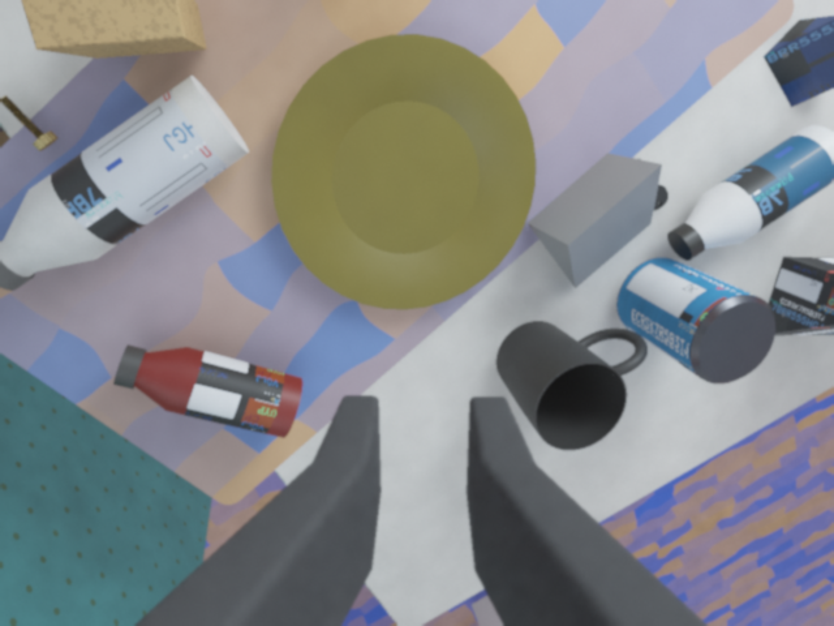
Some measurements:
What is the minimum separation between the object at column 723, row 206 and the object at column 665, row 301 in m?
0.004m
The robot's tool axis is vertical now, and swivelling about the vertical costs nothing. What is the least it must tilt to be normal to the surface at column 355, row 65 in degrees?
12 deg
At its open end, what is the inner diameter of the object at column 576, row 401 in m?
0.075m
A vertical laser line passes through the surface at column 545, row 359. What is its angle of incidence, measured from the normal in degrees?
88 deg
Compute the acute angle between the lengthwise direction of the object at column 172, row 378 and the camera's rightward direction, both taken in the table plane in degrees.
24 deg
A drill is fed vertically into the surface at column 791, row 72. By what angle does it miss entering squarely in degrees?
46 deg
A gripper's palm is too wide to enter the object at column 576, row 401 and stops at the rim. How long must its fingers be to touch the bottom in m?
0.090m
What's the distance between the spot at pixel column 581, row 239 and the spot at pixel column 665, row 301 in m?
0.101m
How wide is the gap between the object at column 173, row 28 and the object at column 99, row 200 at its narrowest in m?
0.015m
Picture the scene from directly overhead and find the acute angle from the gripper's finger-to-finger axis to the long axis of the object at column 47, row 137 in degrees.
55 deg
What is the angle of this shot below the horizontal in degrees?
65 deg
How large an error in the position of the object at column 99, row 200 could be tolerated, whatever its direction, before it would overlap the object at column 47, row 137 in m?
0.018m
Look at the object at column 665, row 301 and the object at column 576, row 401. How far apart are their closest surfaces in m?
0.008m
